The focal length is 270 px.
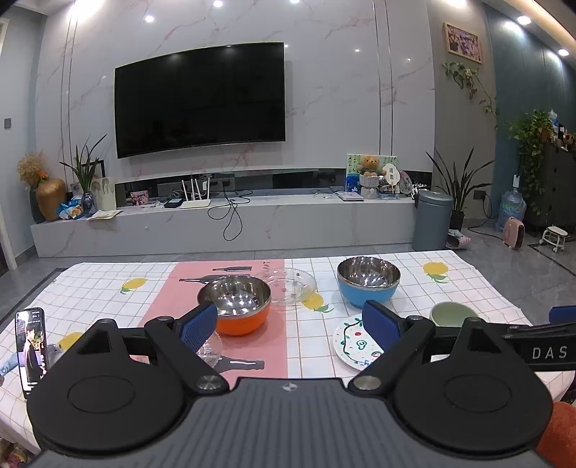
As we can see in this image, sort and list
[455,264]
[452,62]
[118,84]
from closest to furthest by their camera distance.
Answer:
[455,264]
[118,84]
[452,62]

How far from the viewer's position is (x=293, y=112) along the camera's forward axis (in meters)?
1.689

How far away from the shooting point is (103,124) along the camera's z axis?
1562mm

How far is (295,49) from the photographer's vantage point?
1515mm

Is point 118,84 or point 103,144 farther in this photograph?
point 103,144

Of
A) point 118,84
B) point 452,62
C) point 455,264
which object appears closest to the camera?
point 455,264

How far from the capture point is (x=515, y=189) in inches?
72.93

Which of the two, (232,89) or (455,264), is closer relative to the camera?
(455,264)

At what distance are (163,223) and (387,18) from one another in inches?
88.21

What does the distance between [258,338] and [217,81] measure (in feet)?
5.402

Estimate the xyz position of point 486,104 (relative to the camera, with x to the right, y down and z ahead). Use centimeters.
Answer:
(177.9, -121.8, 168.7)

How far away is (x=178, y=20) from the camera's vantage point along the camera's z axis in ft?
4.427

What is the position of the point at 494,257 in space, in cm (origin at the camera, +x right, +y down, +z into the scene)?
(151.6, 13.2, 154.8)

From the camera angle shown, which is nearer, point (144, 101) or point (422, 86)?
point (144, 101)

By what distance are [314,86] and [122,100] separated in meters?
1.367

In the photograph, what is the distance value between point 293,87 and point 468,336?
1881mm

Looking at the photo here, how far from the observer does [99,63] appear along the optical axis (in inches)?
54.06

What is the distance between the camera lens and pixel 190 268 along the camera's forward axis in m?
0.676

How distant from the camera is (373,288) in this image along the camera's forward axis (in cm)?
45.7

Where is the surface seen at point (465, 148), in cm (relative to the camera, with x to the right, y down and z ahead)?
(151.1, -77.9, 184.3)

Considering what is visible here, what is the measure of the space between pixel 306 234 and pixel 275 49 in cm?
125.8

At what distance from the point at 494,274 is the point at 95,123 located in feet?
9.966

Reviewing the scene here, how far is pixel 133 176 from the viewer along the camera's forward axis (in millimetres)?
1759
